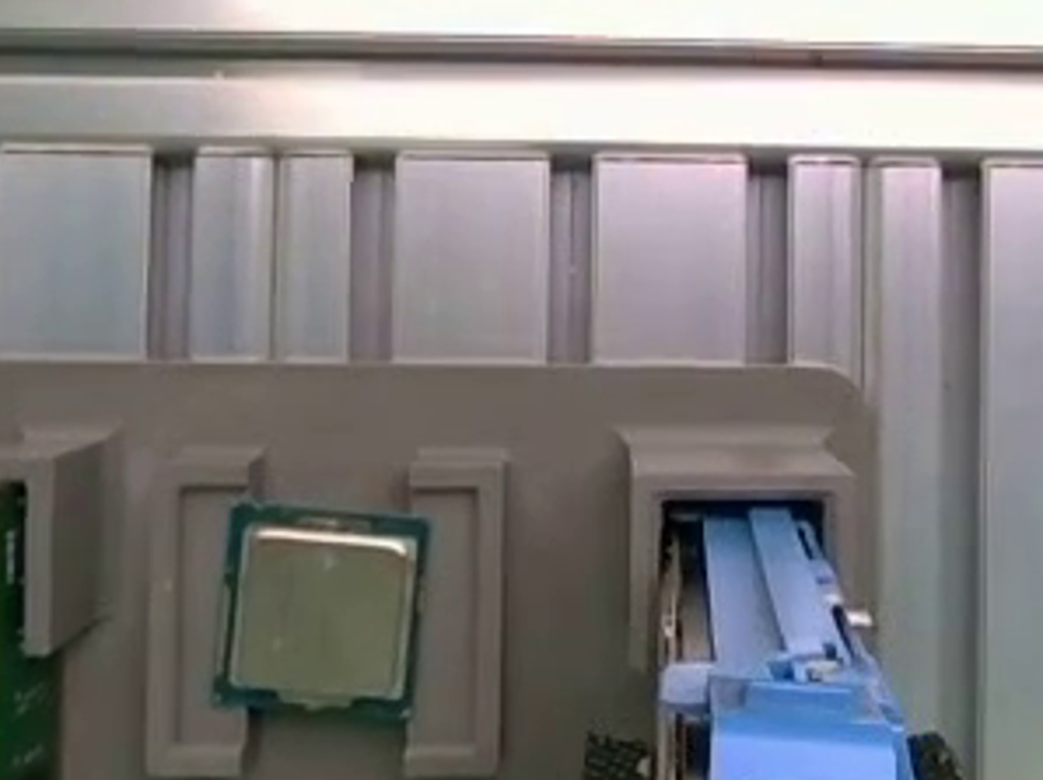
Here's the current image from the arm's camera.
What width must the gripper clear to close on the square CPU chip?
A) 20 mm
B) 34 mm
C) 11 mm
B
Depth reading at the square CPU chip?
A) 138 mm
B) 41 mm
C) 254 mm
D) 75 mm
C
